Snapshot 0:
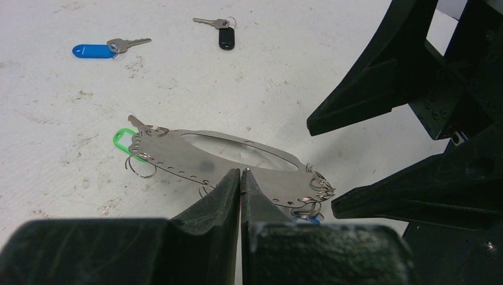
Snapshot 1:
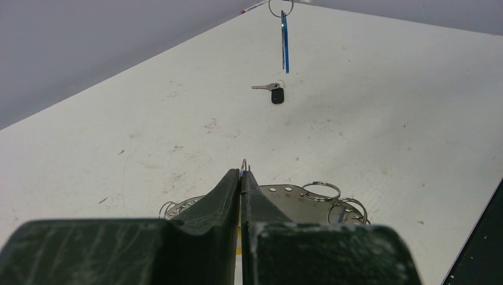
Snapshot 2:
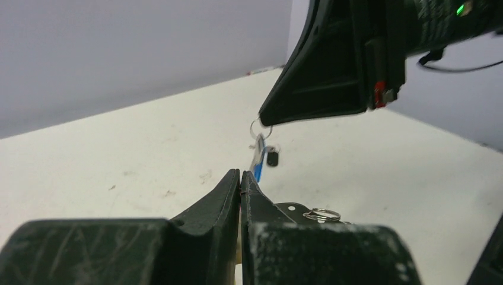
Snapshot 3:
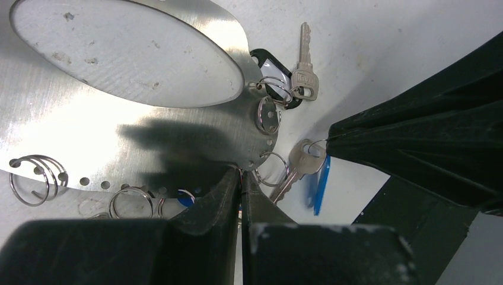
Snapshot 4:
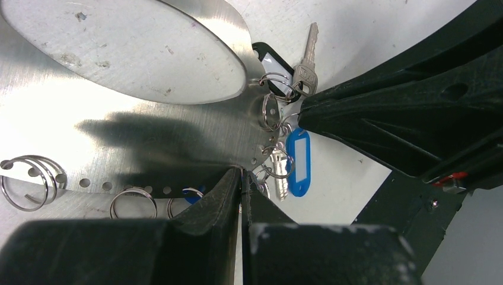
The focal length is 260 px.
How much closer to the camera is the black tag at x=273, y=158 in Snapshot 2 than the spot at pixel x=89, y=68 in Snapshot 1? 12.8 cm
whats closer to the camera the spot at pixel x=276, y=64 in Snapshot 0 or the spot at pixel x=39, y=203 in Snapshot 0 the spot at pixel x=39, y=203 in Snapshot 0
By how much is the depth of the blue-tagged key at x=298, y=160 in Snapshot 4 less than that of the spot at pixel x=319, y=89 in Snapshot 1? 27.2 cm
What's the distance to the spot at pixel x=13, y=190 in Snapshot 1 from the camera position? roughly 39.2 cm
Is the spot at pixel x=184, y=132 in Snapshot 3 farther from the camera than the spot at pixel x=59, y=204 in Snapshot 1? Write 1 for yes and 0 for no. 0
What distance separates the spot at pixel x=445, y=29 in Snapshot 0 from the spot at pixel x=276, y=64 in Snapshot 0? roughly 35.5 cm
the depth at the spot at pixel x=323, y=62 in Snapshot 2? roughly 18.1 cm
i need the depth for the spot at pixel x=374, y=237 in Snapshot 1 roughly 3.2 cm
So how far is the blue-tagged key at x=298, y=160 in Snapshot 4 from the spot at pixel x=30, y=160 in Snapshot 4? roughly 14.8 cm
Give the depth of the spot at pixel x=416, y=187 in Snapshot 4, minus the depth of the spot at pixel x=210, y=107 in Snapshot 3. 10.6 cm
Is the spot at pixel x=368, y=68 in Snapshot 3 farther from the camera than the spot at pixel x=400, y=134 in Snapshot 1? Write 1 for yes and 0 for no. 0
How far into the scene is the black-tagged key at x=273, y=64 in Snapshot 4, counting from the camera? roughly 16.7 cm
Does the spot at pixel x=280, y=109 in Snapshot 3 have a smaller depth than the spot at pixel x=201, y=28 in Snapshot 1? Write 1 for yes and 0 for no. 1
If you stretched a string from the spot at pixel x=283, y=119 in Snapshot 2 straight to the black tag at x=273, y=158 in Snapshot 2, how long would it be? roughly 27.8 cm
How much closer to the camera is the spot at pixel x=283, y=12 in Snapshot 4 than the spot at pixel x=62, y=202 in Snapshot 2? 21.7 cm
